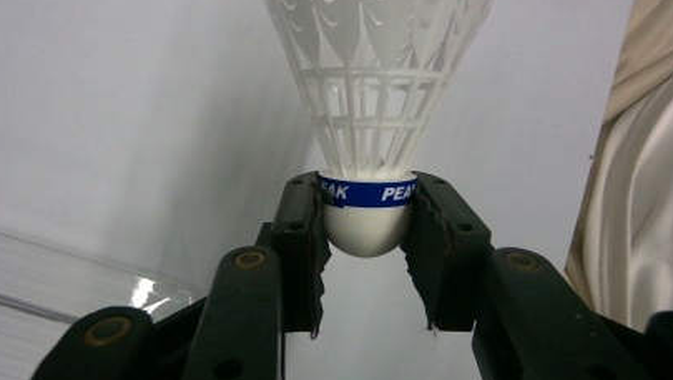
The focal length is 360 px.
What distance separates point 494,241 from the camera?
20.7cm

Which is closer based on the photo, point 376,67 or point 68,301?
point 376,67

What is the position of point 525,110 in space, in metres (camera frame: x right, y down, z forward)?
(0.110, -0.047, 0.211)

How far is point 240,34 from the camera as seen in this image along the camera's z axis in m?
0.207

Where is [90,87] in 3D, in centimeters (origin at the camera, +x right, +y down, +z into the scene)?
(-14.0, -5.9, 20.1)

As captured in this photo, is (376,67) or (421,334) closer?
(376,67)

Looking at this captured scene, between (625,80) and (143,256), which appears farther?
(625,80)

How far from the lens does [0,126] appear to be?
198mm

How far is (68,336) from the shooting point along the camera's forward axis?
0.180ft

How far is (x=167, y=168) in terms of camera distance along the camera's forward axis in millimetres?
201

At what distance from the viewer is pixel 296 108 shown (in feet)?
0.675

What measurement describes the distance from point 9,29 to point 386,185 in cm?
24.4

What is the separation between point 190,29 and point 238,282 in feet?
0.625

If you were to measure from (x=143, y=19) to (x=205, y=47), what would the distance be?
0.129 ft

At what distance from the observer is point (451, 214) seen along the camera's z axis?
8.3cm

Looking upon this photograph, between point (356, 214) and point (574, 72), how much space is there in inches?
7.71

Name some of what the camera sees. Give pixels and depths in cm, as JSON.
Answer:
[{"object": "white shuttlecock", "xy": [378, 116], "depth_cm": 8.4}]

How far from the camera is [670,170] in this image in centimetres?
23.7
